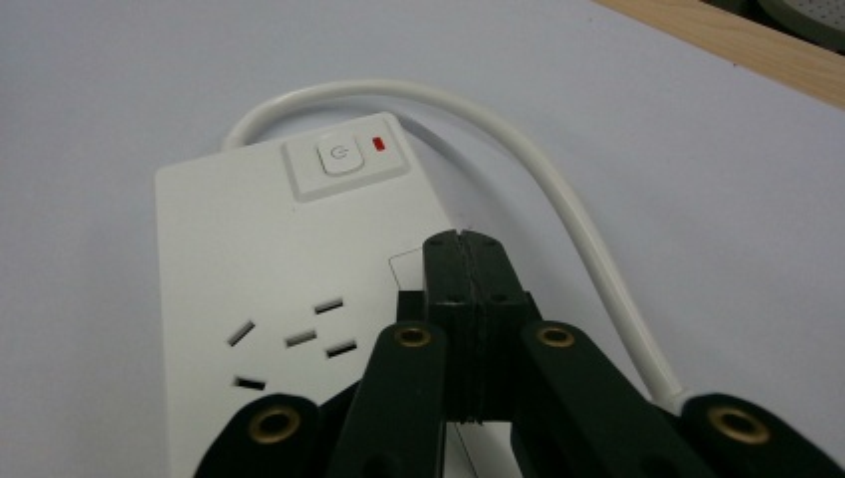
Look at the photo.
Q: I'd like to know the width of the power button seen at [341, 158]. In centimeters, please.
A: 1.2 centimeters
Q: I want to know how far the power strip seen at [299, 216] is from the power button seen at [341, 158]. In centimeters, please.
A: 2.4 centimeters
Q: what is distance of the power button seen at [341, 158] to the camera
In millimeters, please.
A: 142 millimeters
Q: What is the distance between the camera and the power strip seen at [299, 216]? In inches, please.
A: 5.2 inches
